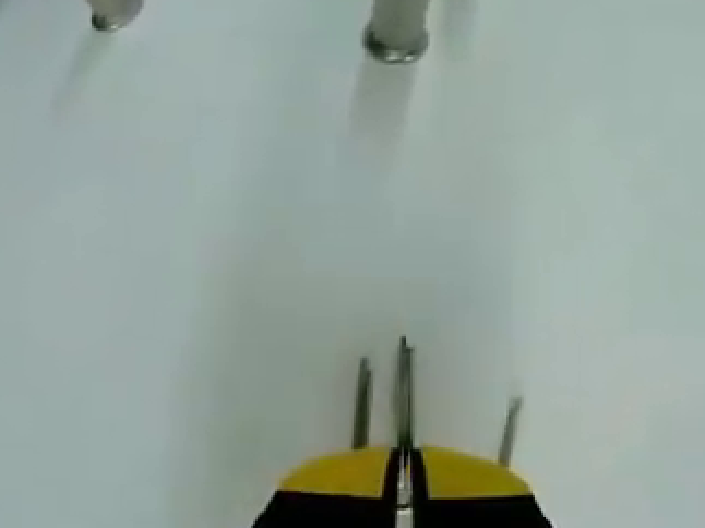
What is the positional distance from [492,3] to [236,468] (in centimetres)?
20.5

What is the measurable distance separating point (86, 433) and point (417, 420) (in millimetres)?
111

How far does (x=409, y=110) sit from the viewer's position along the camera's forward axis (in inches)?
6.20

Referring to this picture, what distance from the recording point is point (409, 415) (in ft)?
0.436

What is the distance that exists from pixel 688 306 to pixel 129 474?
0.676ft

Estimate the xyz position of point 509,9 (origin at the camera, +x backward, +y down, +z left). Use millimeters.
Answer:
(-171, -111, -66)

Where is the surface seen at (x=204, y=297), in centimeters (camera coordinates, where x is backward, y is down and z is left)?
(-14.2, 1.1, 4.7)

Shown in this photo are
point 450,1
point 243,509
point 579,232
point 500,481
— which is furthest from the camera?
point 450,1

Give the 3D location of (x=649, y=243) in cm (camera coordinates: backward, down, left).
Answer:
(-14.5, -0.7, -10.9)

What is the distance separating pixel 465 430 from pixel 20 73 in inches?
9.63

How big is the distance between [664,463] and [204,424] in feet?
0.516

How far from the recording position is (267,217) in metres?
0.148

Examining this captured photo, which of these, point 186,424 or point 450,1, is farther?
point 450,1

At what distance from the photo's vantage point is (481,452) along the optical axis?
0.425 ft

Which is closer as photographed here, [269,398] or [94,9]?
[269,398]

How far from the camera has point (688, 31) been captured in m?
0.173

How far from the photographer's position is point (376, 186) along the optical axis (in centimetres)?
15.1

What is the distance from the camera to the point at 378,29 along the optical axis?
151mm

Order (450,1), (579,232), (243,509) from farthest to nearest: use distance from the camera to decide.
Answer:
(450,1)
(579,232)
(243,509)

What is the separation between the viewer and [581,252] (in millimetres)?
145

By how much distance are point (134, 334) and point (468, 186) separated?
0.122 meters

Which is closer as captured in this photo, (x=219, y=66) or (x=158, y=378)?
(x=158, y=378)

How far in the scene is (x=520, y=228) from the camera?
5.79 inches
